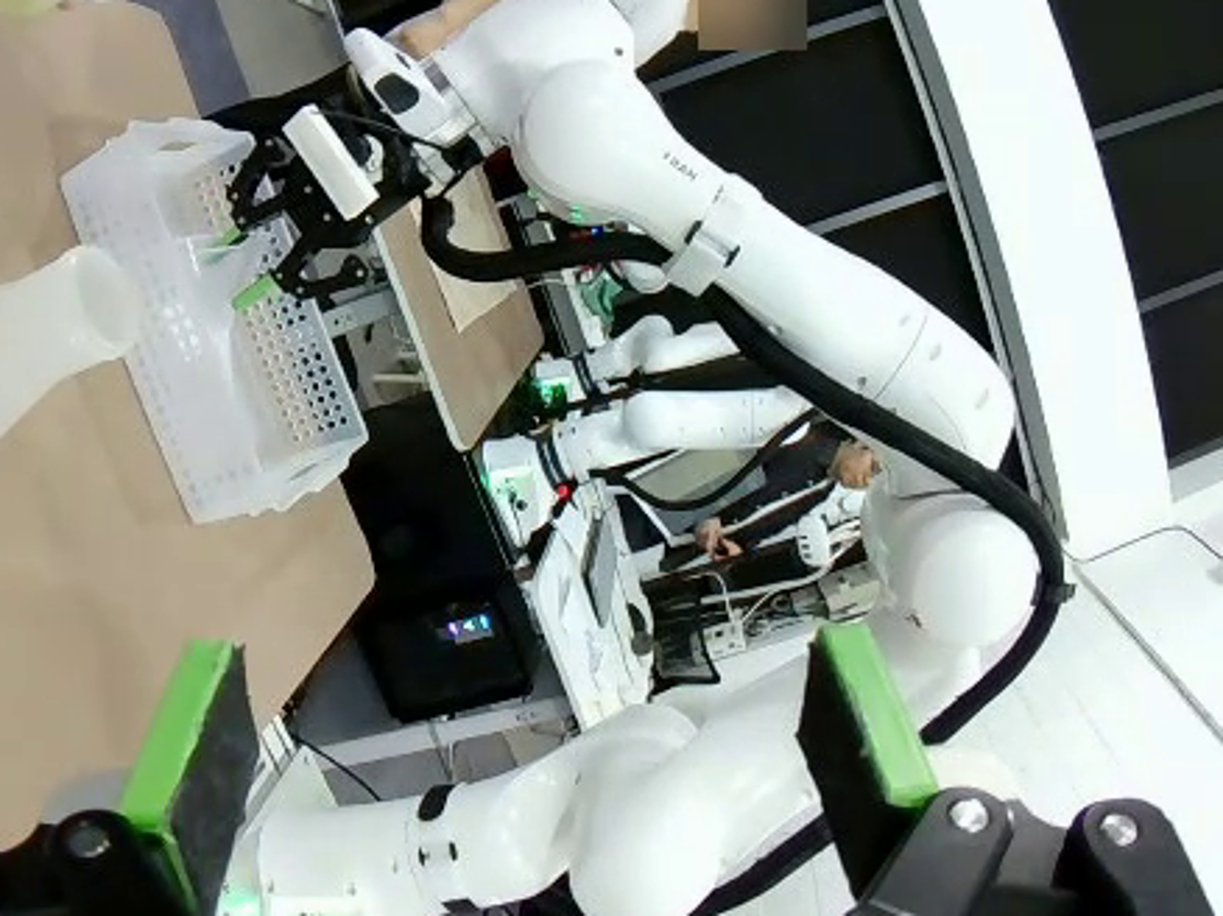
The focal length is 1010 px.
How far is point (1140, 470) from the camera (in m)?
4.026
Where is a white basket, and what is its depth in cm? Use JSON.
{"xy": [247, 400], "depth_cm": 82.5}
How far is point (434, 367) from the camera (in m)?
1.802
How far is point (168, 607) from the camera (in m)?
0.625
